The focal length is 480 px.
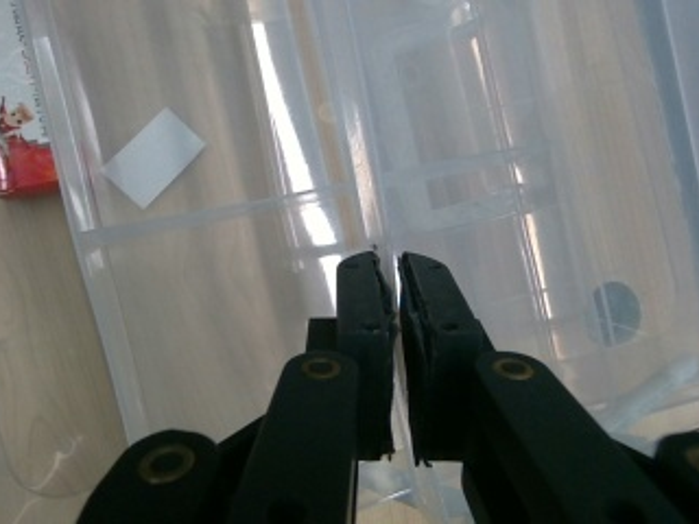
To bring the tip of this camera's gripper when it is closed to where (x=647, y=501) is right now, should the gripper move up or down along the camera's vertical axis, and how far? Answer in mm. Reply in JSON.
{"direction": "down", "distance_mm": 16}

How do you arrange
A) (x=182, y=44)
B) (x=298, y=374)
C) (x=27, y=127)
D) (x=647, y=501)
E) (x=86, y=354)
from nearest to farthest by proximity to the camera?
(x=647, y=501) → (x=298, y=374) → (x=27, y=127) → (x=86, y=354) → (x=182, y=44)

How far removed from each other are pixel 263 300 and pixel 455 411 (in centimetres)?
22.1

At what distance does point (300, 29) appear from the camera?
0.288m

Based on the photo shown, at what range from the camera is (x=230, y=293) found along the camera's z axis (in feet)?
0.941

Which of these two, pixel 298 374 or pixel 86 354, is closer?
pixel 298 374

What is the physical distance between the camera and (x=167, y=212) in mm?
280

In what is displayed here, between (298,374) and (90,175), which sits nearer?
(298,374)

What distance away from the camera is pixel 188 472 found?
5.4 cm

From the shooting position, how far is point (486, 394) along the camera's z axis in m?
0.069

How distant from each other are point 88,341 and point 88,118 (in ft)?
0.413

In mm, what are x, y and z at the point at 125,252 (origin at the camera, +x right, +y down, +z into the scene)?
(-128, -6, 270)

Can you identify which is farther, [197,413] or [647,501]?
[197,413]

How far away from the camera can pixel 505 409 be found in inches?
2.51

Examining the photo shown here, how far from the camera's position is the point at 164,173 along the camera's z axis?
279 millimetres

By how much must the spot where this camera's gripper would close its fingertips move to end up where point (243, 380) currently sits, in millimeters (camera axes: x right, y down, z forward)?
(-71, 63, 170)

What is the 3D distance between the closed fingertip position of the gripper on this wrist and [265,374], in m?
0.193

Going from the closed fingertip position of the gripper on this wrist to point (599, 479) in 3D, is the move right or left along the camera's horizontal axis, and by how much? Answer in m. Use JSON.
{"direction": "right", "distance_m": 0.019}

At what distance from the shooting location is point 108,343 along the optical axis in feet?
0.855

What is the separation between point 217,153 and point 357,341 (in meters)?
0.234

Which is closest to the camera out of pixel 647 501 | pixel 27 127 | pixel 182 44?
pixel 647 501

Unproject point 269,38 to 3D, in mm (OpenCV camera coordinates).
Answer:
(-48, -136, 287)

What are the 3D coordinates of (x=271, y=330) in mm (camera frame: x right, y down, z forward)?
(-47, 42, 290)

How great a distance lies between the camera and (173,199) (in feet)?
0.922

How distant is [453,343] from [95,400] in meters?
0.246

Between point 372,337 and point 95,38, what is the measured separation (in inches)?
10.76

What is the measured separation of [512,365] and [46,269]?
0.260 m
